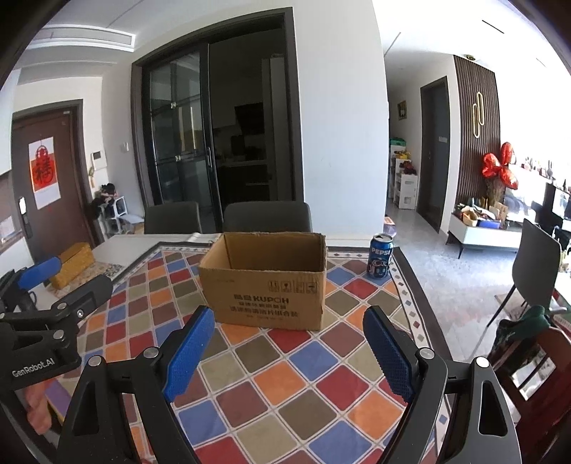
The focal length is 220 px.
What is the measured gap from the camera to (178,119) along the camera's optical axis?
1.494 meters

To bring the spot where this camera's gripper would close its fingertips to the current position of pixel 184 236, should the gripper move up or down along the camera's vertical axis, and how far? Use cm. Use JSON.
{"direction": "up", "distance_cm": 7.8}

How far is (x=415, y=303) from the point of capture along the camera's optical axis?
0.450 meters

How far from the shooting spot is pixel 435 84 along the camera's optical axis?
1.821 metres

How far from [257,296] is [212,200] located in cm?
156.1

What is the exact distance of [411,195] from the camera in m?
3.162

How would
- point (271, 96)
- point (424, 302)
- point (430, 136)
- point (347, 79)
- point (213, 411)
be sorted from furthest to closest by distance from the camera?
point (430, 136) → point (271, 96) → point (347, 79) → point (424, 302) → point (213, 411)

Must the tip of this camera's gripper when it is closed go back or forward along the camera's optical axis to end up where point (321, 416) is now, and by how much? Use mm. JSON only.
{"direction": "forward", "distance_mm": 125}

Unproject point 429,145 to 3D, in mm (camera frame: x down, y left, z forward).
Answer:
(-1550, -2171, 2614)

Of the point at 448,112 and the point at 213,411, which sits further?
the point at 448,112

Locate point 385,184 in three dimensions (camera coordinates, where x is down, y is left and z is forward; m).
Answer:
(-0.431, -0.681, 1.393)

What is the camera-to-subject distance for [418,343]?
34.9 cm

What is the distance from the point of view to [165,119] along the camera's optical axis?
150.0cm

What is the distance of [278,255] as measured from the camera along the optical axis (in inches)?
19.83

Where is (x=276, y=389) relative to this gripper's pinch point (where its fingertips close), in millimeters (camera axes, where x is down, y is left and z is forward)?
(197, 22, 174)

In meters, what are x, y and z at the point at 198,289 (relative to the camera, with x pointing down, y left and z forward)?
(0.118, 0.244, 0.557)

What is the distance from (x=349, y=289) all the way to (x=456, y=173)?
2.383 metres

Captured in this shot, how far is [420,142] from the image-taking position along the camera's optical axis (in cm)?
270.3

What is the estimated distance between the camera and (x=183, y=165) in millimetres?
1687

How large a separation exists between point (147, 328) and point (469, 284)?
2.231 metres

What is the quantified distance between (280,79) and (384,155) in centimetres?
95.2

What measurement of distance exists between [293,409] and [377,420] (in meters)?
0.131

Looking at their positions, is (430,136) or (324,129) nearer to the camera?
(324,129)

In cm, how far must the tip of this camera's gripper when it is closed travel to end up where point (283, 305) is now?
26.5

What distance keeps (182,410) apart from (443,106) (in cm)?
347.8

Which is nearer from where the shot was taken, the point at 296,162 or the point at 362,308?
the point at 362,308

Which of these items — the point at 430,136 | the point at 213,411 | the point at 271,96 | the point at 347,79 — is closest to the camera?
the point at 213,411
